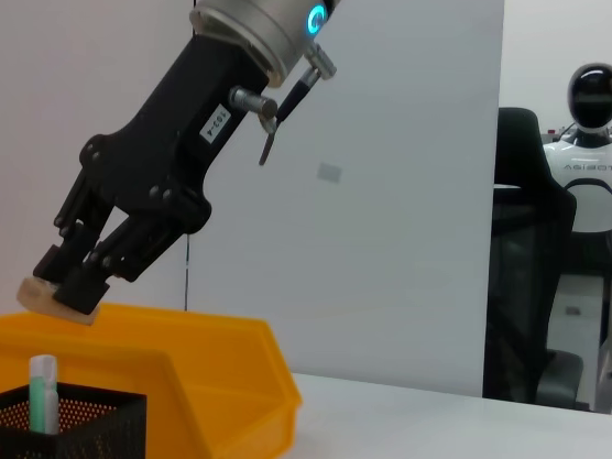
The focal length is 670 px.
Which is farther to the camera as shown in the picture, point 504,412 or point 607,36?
point 607,36

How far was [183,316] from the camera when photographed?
56.0 cm

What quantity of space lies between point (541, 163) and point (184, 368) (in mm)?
1183

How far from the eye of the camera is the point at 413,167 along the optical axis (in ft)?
2.720

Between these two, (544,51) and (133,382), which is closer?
(133,382)

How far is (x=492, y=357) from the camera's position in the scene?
5.206ft

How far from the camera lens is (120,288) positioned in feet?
2.573

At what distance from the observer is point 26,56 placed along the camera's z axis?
0.633 m

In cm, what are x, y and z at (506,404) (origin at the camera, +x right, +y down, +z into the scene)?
(22.7, 19.8, 75.8)

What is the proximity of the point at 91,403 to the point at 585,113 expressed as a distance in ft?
6.694

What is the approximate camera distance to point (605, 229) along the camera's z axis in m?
2.233

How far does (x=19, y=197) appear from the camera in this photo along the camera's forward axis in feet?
2.069

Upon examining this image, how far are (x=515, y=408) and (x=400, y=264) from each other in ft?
0.703

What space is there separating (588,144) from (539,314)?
3.023ft

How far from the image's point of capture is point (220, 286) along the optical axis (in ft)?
2.964

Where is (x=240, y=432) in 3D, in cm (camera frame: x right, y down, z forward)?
(-4.3, 13.5, 44.3)

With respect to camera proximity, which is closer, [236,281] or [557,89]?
[236,281]

